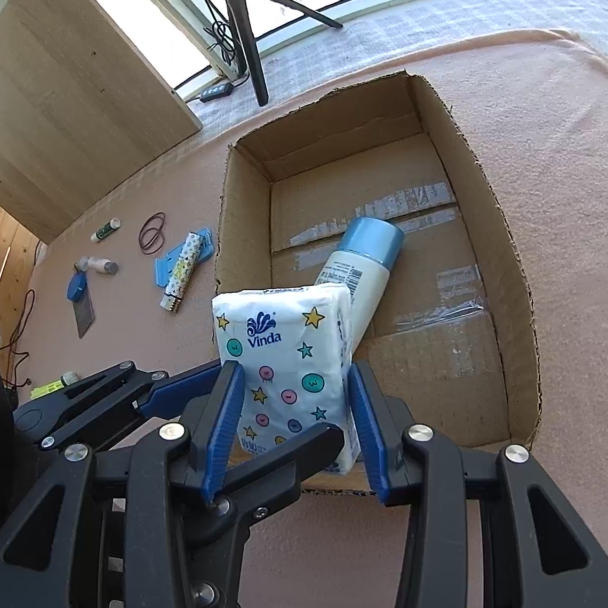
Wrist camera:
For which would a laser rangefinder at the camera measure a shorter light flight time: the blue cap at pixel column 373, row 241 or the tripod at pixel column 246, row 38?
The blue cap
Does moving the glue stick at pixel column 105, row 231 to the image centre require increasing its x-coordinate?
Yes
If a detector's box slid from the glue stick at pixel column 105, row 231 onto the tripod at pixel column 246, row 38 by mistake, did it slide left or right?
Right
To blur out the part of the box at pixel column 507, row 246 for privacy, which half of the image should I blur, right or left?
Right
